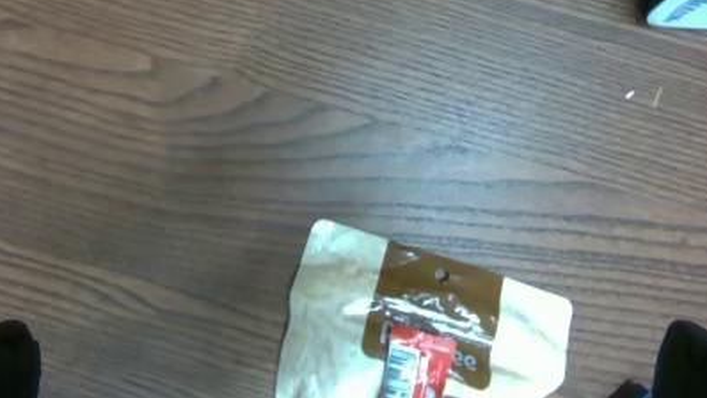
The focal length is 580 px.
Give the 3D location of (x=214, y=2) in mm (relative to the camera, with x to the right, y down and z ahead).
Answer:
(-80, -113, 321)

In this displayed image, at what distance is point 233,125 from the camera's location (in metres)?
0.324

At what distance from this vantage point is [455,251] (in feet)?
1.096

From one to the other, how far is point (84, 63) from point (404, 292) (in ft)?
0.725

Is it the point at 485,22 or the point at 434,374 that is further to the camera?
the point at 485,22

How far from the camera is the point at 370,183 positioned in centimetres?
33.0

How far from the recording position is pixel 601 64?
0.334 metres

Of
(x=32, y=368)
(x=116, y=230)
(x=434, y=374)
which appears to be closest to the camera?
(x=32, y=368)

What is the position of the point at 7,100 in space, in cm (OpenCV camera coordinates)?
(-19.6, -5.6, 31.7)

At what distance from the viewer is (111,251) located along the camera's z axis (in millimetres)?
324

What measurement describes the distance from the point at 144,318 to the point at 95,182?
0.082 meters

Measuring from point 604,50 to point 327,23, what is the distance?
163 mm

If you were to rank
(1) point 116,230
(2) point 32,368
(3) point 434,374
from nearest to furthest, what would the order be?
(2) point 32,368
(3) point 434,374
(1) point 116,230

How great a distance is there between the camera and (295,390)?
31.9 centimetres

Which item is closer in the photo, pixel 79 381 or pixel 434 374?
pixel 434 374

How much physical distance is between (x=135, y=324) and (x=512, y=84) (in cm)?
25.4

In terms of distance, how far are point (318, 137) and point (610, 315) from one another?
19.6 centimetres

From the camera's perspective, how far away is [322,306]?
316mm

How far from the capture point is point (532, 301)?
333 mm

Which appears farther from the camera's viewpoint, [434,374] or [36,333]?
[36,333]

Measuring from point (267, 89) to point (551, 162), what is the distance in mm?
169

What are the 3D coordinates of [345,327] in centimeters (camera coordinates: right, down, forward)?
(-0.4, 6.7, 31.1)

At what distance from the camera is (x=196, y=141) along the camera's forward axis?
1.062 feet
